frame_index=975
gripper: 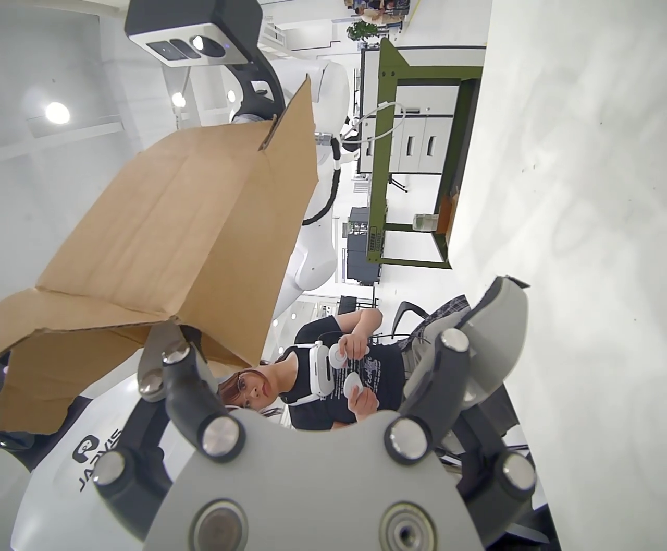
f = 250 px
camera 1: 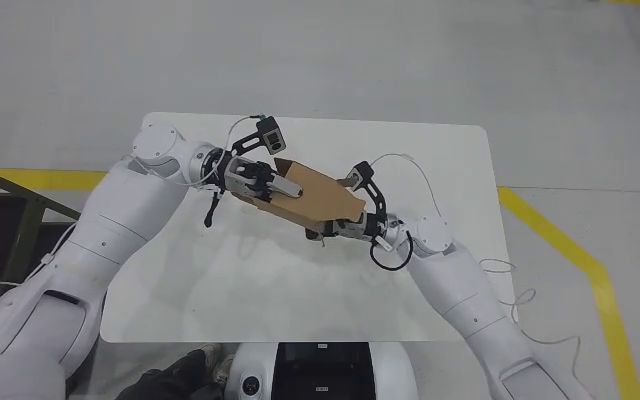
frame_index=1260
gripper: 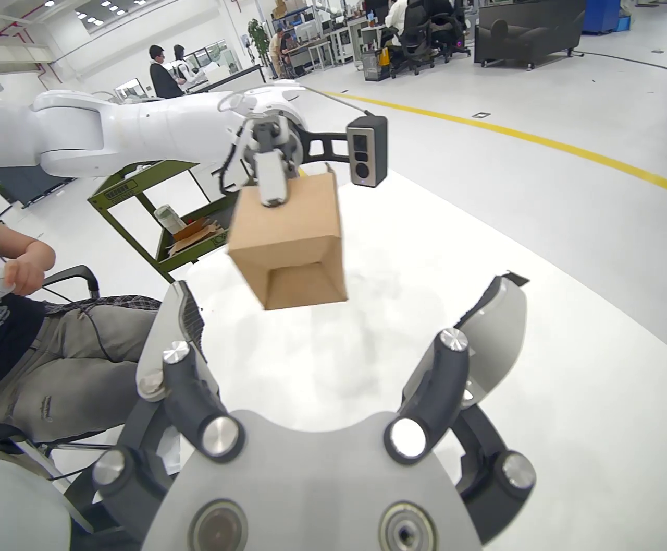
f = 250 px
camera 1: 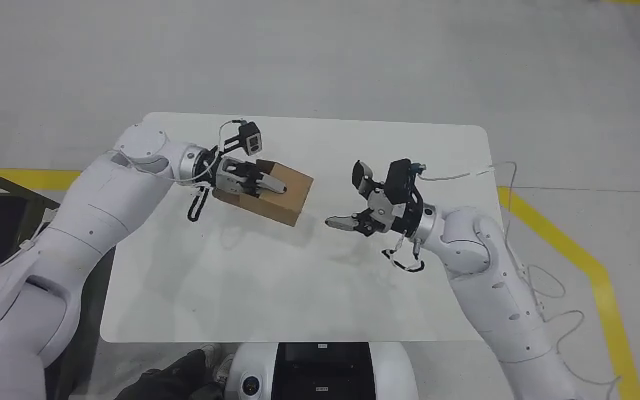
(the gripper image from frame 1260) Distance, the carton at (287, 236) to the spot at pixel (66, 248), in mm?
3503
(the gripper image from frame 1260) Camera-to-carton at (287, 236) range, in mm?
174
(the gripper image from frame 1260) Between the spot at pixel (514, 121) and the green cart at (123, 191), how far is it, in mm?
2344
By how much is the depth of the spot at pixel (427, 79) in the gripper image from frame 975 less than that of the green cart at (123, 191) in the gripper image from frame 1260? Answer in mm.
101
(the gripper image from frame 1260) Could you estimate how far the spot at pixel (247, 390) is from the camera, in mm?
367
